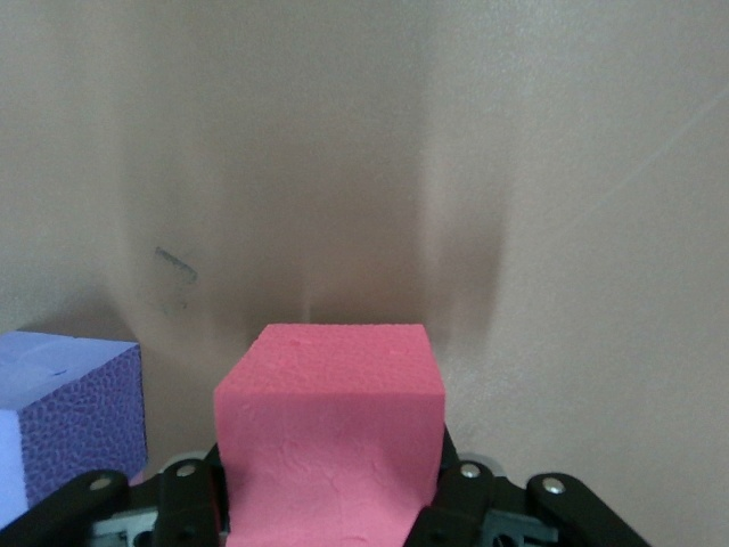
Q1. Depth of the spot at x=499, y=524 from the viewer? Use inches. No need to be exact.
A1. 4 inches.

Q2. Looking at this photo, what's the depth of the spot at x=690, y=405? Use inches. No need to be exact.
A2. 7 inches.

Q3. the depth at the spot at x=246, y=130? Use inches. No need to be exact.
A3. 6 inches.

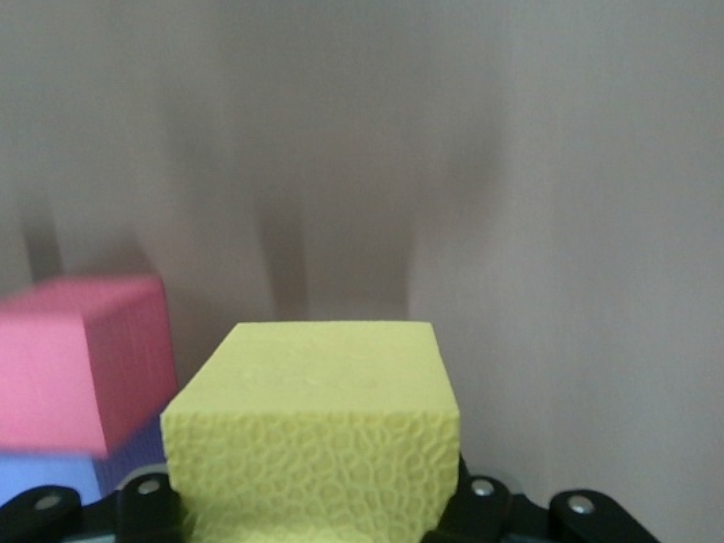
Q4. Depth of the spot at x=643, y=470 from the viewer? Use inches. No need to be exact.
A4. 10 inches.

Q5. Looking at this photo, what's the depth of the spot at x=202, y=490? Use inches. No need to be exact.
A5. 4 inches.

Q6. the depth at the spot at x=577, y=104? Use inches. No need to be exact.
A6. 8 inches.

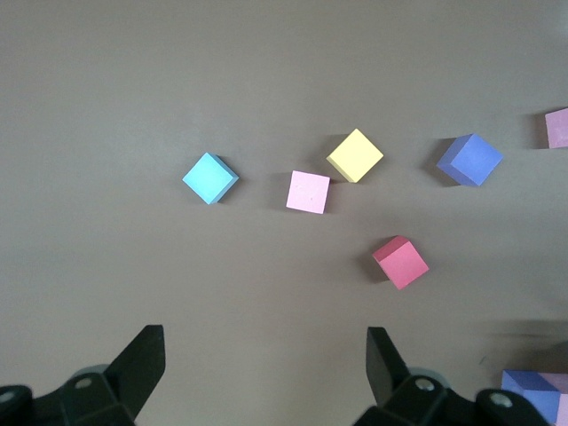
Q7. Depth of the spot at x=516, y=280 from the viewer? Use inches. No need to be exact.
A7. 24 inches.

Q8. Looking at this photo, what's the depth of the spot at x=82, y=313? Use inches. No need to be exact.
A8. 26 inches.

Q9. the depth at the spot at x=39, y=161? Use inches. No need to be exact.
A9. 24 inches.

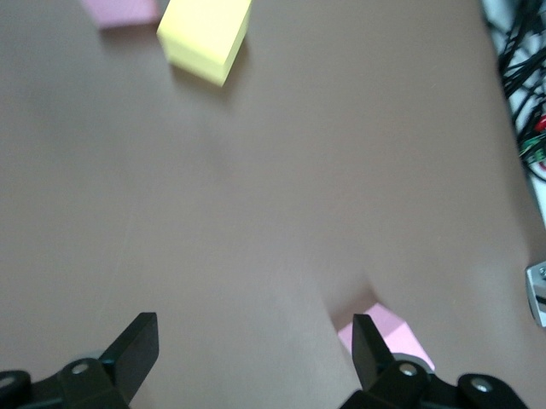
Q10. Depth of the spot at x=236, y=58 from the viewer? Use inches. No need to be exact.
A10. 13 inches.

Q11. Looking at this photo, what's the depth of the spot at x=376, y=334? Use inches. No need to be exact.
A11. 5 inches.

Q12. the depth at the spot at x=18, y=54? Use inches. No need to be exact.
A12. 12 inches.

